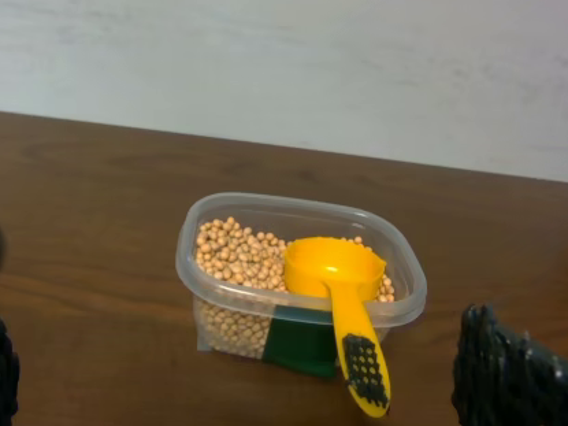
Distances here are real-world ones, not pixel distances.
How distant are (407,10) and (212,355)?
471 millimetres

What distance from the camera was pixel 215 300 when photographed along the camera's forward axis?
256 millimetres

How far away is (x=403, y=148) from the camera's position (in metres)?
0.66

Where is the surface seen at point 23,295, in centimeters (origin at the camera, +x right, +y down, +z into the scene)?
(-19.2, 6.1, 30.7)

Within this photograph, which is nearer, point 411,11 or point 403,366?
point 403,366

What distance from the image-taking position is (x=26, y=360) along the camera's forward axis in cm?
26.4

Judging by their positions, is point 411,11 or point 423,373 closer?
point 423,373

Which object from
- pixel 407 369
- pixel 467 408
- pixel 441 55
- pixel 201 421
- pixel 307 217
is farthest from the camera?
pixel 441 55

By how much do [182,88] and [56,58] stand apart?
16.4 centimetres

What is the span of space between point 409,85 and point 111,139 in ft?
1.31

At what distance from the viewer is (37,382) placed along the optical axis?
253mm

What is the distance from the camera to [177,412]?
25.8cm

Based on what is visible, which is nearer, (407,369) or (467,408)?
(467,408)

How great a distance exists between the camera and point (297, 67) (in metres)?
0.58

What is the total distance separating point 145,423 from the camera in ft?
0.81

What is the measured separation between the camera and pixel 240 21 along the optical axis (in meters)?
0.54

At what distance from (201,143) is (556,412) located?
21.68 inches

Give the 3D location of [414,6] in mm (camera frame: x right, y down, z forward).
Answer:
(155, -251, 555)

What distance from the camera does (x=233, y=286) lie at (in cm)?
25.5

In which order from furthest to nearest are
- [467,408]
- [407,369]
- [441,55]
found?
[441,55] → [407,369] → [467,408]

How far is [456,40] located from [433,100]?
0.08m

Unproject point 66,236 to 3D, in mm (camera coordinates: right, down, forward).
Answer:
(-193, 21, 373)

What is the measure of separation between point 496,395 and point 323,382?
231 mm
